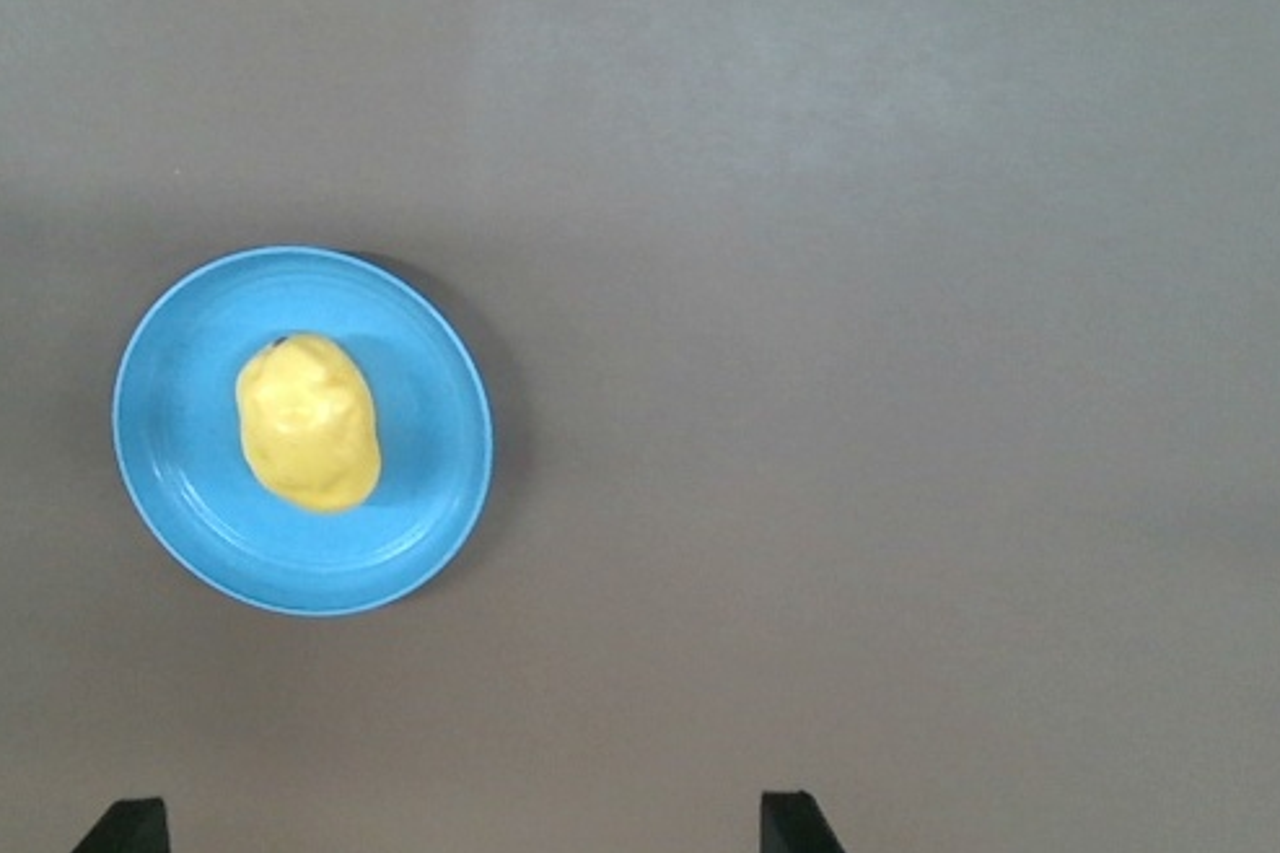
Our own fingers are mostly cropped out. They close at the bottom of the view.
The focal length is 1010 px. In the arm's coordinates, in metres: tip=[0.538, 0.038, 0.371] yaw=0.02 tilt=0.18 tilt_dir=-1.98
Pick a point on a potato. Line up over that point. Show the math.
Potato: pixel (309, 426)
Where the gripper would land: (557, 364)
Gap right in the image ≈ -0.116 m
Gap up in the image ≈ -0.019 m
Image right, in the arm's axes = (cos(yaw), sin(yaw)) = (cos(0.02), sin(0.02)) = (1.000, 0.020)
Image up, in the arm's axes = (-sin(yaw), cos(yaw)) = (-0.020, 1.000)
Move = gap right * image right + gap up * image up = -0.116 * (1.000, 0.020) + (-0.019) * (-0.020, 1.000) = (-0.116, -0.021) m
New position = tip + move = (0.538, 0.038) + (-0.116, -0.021) = (0.422, 0.017) m
Distance to move = sqrt((-0.116)^2 + (-0.021)^2) = 0.118 m
Lined up to begin with (within 0.02 m)? 0.118 >= 0.02, so no
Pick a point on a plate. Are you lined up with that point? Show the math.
Plate: pixel (436, 434)
Where the gripper would land: (557, 364)
Gap right in the image ≈ -0.063 m
Gap up in the image ≈ -0.035 m
Image right, in the arm's axes = (cos(yaw), sin(yaw)) = (cos(0.02), sin(0.02)) = (1.000, 0.020)
Image up, in the arm's axes = (-sin(yaw), cos(yaw)) = (-0.020, 1.000)
Move = gap right * image right + gap up * image up = -0.063 * (1.000, 0.020) + (-0.035) * (-0.020, 1.000) = (-0.062, -0.036) m
New position = tip + move = (0.538, 0.038) + (-0.062, -0.036) = (0.476, 0.002) m
Distance to move = sqrt((-0.062)^2 + (-0.036)^2) = 0.072 m
Lined up (within 0.02 m)? 0.072 >= 0.02, so no
